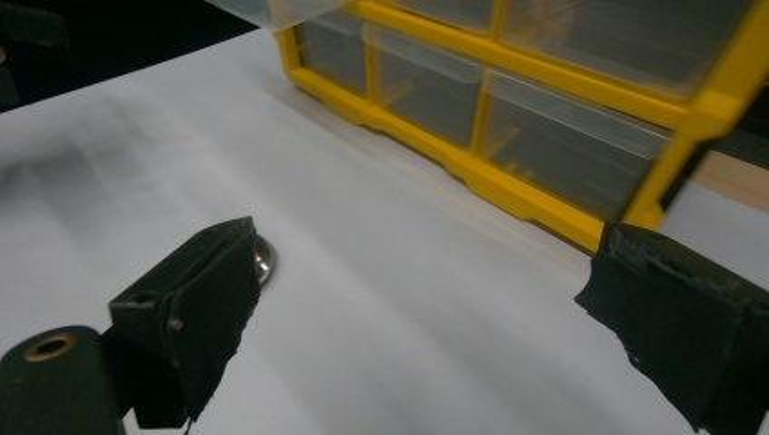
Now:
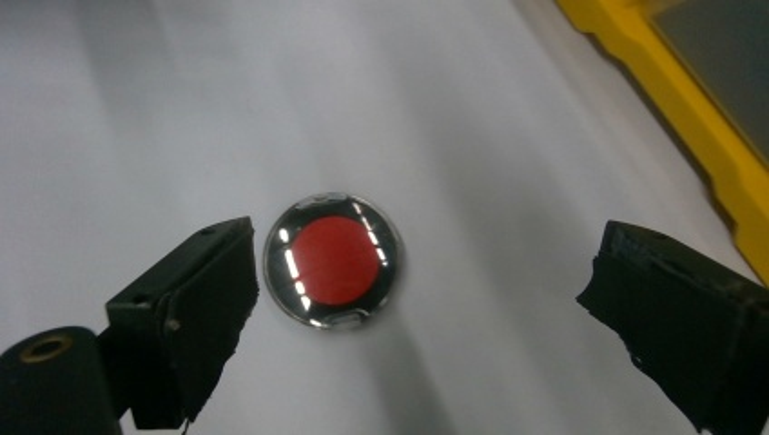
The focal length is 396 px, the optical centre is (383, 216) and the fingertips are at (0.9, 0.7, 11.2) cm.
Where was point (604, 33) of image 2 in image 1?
[367, 120]
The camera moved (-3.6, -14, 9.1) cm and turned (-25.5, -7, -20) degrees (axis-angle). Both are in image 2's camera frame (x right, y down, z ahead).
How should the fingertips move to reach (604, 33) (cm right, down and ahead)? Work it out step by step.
In image 1: (367, 120)
Lens distortion: small
Without the rotation = (367, 120) rotated by (25.5, 7, 20) degrees = (497, -94)
Shift in y = -94 − 33 = -127 px
Pixels from centre = -94 − 216 = -310 px
Depth = (focal length × move down − pixels from centre × move ahead) ÷ shift = (396 × (-14) − (-310) × 9.1) ÷ (-127) = (-5544 − (-2821)) ÷ (-127) = -2723 ÷ (-127) = 21.4 cm
Right of the camera ≈ 12.1 cm
Down from the camera ≈ -10.0 cm
From the fingertips = (right, down, depth) − fingertips = (12.1, -10.0, 21.4) − (0.9, 0.7, 11.2) = (11.2, -10.7, 10.2) cm
Would closing now pinch that exact spot? no
